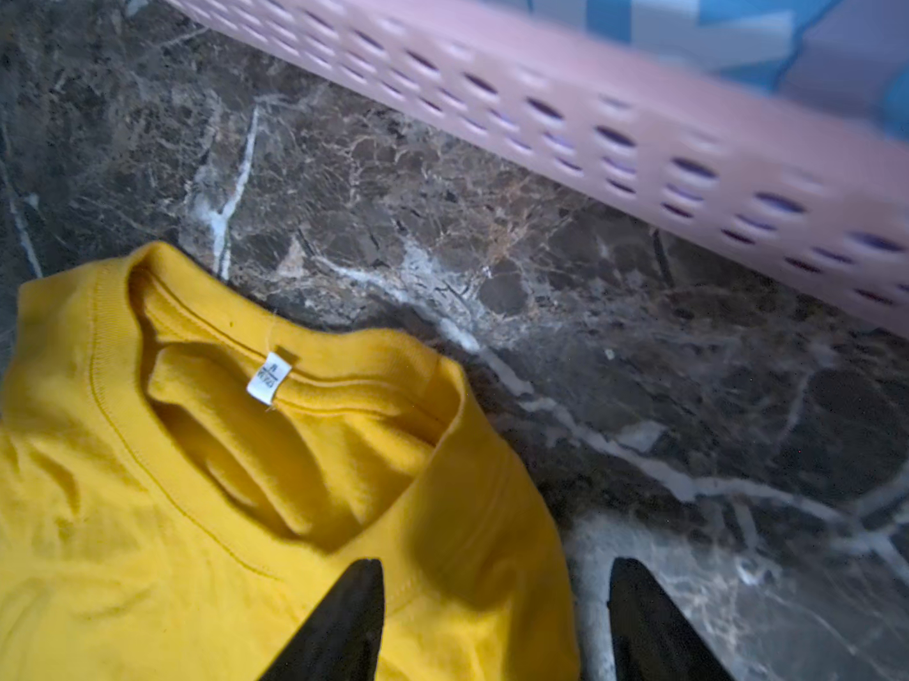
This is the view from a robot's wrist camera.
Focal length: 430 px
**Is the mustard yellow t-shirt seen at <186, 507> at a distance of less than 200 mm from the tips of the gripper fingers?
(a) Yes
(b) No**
(a) Yes

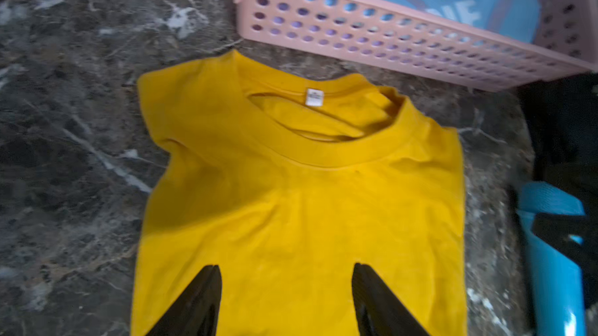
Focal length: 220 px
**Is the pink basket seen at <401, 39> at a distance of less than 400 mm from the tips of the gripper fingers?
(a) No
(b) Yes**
(b) Yes

